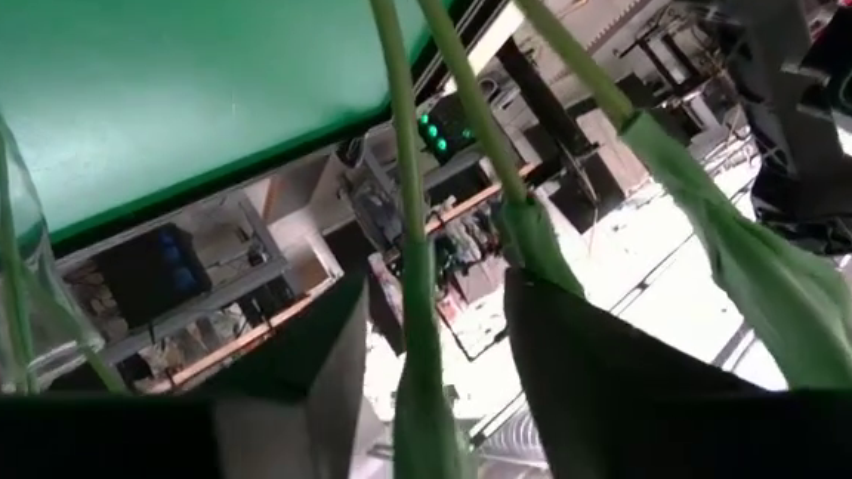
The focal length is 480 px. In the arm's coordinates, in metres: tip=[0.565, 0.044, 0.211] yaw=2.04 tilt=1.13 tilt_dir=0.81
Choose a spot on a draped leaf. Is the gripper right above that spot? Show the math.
Draped leaf: at (738, 272)
Going straight down, the gripper lands: above the picture
Error right in the picture ≈ 0.058 m
Error up in the picture ≈ 0.004 m
Picture right, in the arm's axes = (cos(yaw), sin(yaw)) = (cos(2.04), sin(2.04)) = (-0.452, 0.892)
Picture up, in the arm's axes = (-sin(yaw), cos(yaw)) = (-0.892, -0.452)
Move = error right × picture right + error up × picture up = 0.058 × (-0.452, 0.892) + 0.004 × (-0.892, -0.452) = (-0.030, 0.050) m
New position = tip + move = (0.565, 0.044) + (-0.030, 0.050) = (0.535, 0.094) m
Length of the move = √((-0.030)² + 0.050²) = 0.058 m
Lined up (within 0.02 m)? 0.058 ≥ 0.02, so no
